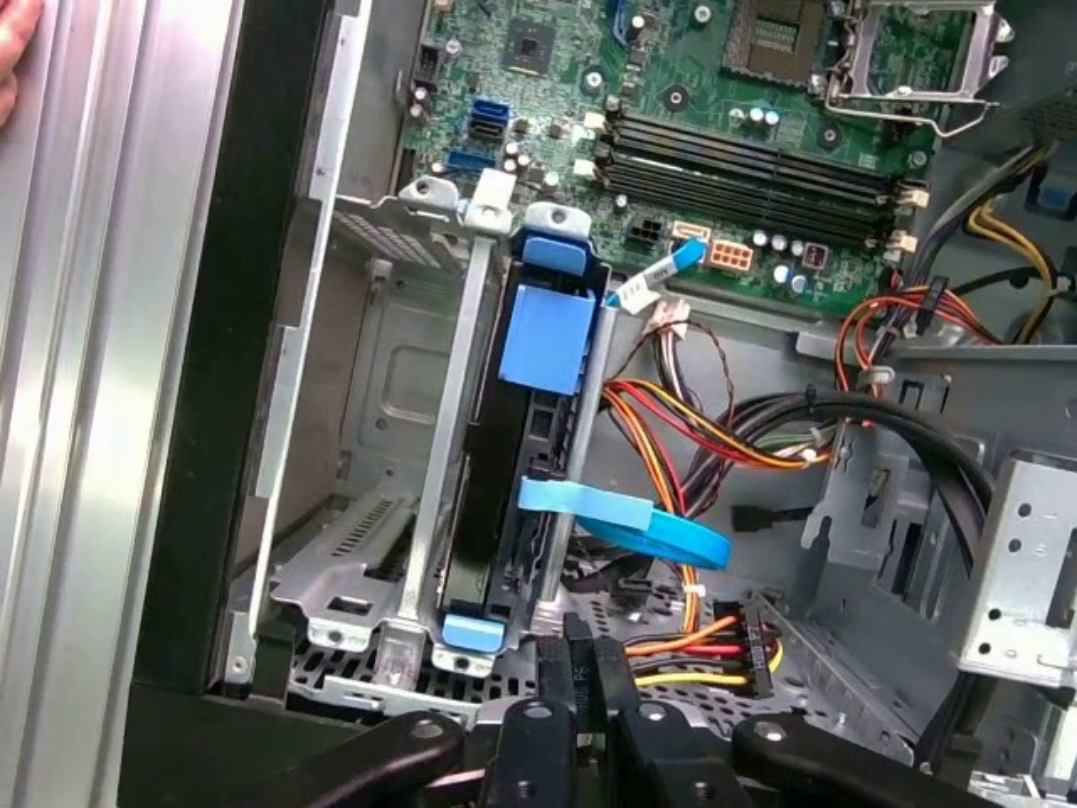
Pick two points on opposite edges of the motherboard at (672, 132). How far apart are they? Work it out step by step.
Physical span ≈ 24.3 cm
Opposite edges: (411, 90), (927, 173)
Span in the image = sqrt((927 - 411)^2 + (173 - 90)^2) = 523 px
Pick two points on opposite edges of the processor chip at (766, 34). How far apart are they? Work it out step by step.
Physical span ≈ 4.1 cm
Opposite edges: (730, 27), (817, 46)
Span in the image = sqrt((817 - 730)^2 + (46 - 27)^2) = 89 px
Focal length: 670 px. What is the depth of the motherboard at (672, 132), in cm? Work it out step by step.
Depth = focal length * physical span / span in the image = 670 * 24.3 / 523 = 31.1 cm
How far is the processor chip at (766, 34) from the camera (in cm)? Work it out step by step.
Depth = focal length * physical span / span in the image = 670 * 4.1 / 89 = 30.9 cm
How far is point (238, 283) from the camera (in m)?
0.158
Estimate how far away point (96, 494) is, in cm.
33.8
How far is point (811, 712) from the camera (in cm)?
23.0
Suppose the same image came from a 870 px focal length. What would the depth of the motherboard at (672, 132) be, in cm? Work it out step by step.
Depth = focal length * physical span / span in the image = 870 * 24.3 / 523 = 40.4 cm
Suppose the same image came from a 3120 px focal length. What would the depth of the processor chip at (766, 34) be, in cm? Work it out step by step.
Depth = focal length * physical span / span in the image = 3120 * 4.1 / 89 = 143.7 cm
